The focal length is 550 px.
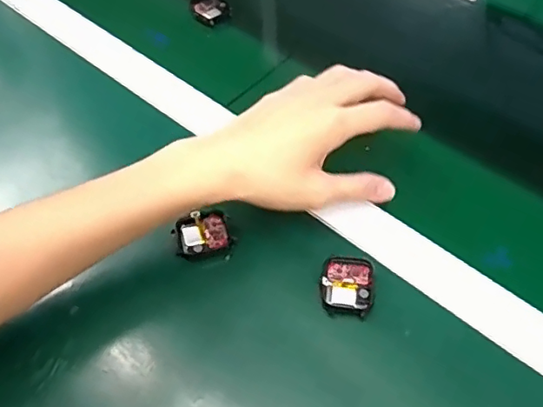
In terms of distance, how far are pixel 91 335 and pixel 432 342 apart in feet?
0.928

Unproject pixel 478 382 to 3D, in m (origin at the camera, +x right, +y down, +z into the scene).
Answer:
(0.171, 0.148, 0.456)

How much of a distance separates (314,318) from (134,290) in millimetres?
161

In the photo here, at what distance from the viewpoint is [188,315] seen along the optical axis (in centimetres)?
46.2

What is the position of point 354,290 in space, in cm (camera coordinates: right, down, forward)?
(6.2, 6.4, 40.9)

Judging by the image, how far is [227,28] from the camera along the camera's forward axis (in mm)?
612

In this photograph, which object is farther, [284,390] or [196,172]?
[284,390]

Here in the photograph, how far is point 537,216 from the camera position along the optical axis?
0.477 m

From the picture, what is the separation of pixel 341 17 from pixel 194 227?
112.8 centimetres

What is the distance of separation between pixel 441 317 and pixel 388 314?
1.75 inches

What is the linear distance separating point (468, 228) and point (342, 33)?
1.077 m

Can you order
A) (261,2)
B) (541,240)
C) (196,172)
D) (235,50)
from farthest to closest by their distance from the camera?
(261,2) → (235,50) → (541,240) → (196,172)

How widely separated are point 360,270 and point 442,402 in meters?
0.148

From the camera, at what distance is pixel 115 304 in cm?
42.6

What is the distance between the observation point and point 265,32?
1.033 m

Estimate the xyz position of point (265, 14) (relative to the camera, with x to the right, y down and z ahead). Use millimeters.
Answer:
(-11, -340, 1013)

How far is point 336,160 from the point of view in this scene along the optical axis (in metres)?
0.505

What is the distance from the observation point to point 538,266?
45.8 cm

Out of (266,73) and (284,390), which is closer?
(284,390)

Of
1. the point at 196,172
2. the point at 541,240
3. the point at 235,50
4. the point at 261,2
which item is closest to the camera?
the point at 196,172

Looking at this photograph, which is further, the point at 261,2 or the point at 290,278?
the point at 261,2

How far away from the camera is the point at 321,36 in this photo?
1491mm

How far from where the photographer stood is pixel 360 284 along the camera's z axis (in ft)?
1.349
